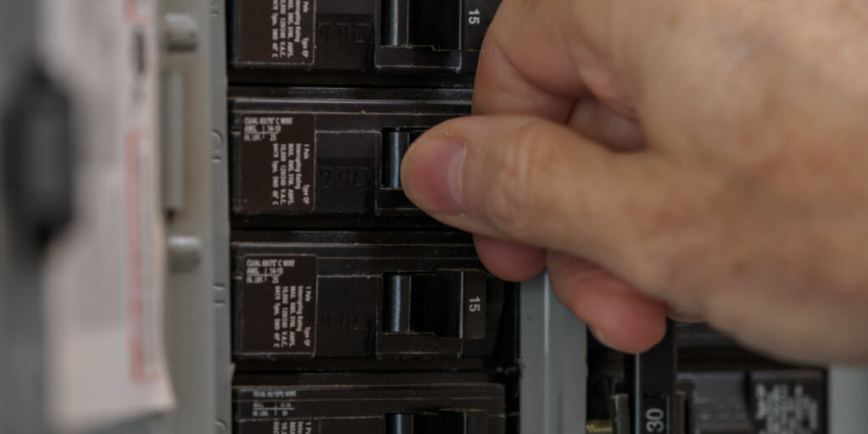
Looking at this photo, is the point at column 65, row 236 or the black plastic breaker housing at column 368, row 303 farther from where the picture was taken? The black plastic breaker housing at column 368, row 303 is further.
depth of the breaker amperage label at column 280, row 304 Maybe 23.7cm.
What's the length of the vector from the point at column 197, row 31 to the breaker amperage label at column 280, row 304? I'd say 5.2cm.
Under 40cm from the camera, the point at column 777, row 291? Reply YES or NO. YES
